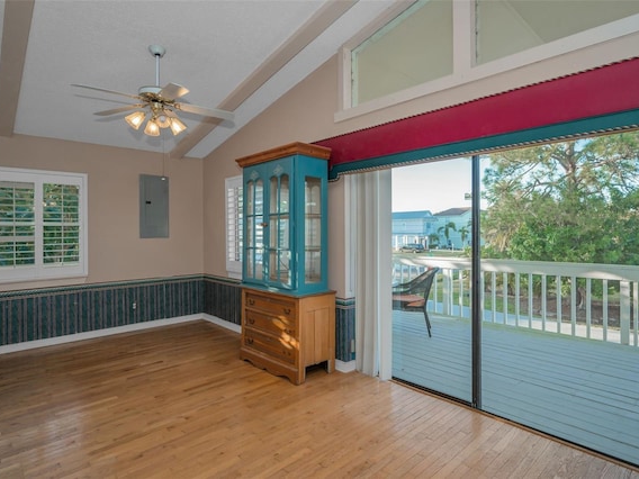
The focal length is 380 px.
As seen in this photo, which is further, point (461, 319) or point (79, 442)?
point (461, 319)

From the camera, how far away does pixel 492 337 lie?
150 inches

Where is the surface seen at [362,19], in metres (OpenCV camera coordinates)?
(0.41, -2.08, 3.60)

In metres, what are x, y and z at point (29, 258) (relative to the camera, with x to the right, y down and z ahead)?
(-3.66, 0.23, 4.99)

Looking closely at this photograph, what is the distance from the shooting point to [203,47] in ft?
12.2

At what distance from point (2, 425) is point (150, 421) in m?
1.11

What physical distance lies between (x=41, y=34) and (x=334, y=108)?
2.67m

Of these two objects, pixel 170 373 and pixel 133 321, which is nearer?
pixel 170 373

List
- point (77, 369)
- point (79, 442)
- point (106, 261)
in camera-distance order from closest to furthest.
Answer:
point (79, 442) → point (77, 369) → point (106, 261)

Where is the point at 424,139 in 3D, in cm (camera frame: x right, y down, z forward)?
(87, -82, 311)

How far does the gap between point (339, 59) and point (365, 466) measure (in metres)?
3.67

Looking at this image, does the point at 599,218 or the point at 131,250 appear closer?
the point at 599,218

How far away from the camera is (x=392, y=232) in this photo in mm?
3752

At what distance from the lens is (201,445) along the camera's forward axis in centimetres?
271

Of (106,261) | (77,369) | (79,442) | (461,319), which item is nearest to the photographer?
(79,442)

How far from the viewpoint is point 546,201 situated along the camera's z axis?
10.6 feet

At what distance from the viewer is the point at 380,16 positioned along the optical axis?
3.55 m

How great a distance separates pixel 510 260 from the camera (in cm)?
354

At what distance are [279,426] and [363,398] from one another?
2.69 feet

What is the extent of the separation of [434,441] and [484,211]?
185 cm

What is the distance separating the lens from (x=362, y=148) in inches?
145

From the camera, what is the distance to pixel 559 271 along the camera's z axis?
10.8 feet

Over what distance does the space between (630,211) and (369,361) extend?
2551 millimetres
